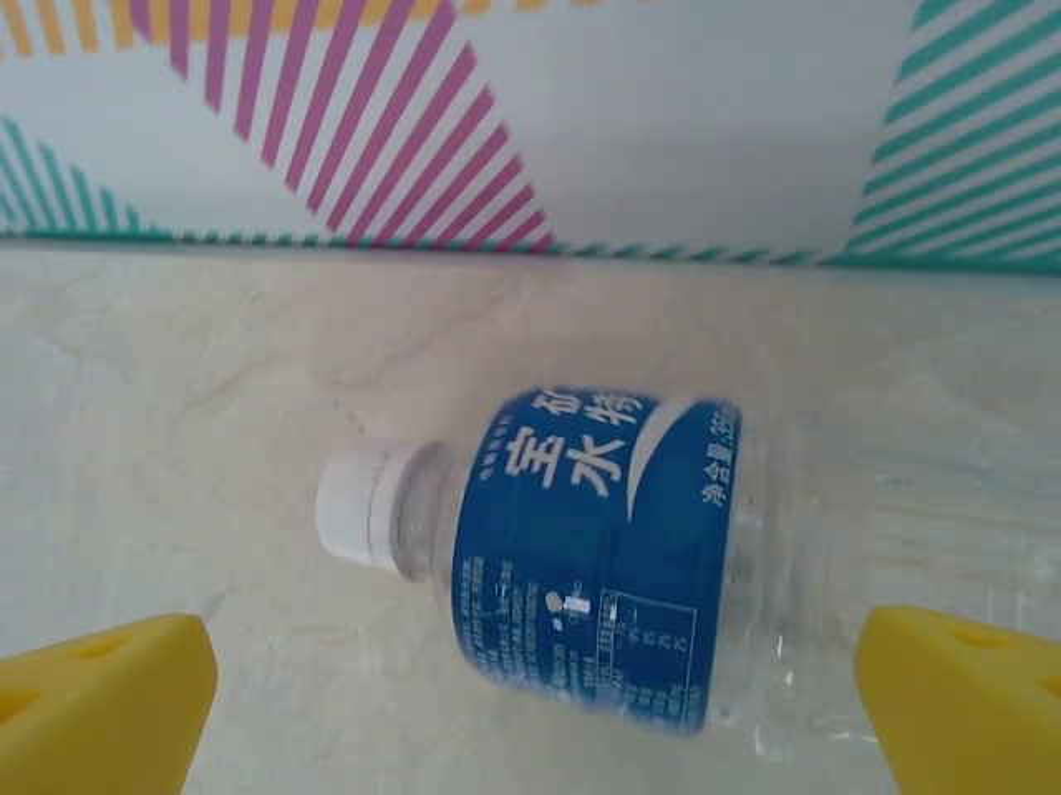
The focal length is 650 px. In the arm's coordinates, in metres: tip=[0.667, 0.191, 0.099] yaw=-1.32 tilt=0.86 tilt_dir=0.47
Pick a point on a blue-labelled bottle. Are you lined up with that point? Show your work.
Blue-labelled bottle: pixel (642, 558)
Where the gripper would land if lowered vertically: (552, 646)
Offset right in the image ≈ 0.016 m
Offset up in the image ≈ 0.013 m
Image right, in the arm's axes = (cos(yaw), sin(yaw)) = (cos(-1.32), sin(-1.32)) = (0.248, -0.969)
Image up, in the arm's axes = (-sin(yaw), cos(yaw)) = (0.969, 0.248)
Move = offset right × image right + offset up × image up = 0.016 × (0.248, -0.969) + 0.013 × (0.969, 0.248) = (0.017, -0.012) m
New position = tip + move = (0.667, 0.191) + (0.017, -0.012) = (0.684, 0.179) m
Length of the move = √(0.017² + (-0.012)²) = 0.021 m
Lined up (within 0.02 m)? 0.021 ≥ 0.02, so no
